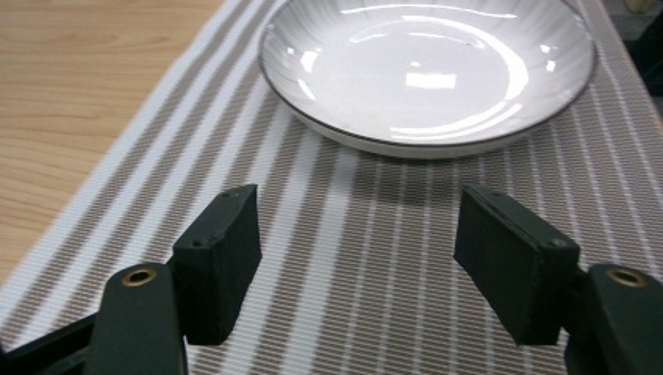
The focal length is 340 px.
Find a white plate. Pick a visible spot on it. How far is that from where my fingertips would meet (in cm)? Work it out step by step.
Where the fingertips would meet: pixel (357, 207), depth ≈ 11.2 cm
White plate: pixel (419, 78), depth ≈ 21.1 cm
Ahead = object depth - fingertip depth = 21.1 - 11.2 = 9.9 cm
Right of the fingertips ≈ 4.7 cm
Down from the fingertips ≈ -7.4 cm
Straight-line distance = √(ahead² + right² + down²) = √(9.9² + 4.7² + (-7.4)²) = 13.2 cm
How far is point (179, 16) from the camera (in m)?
0.299
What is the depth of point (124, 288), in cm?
6.1
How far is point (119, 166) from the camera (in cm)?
19.7
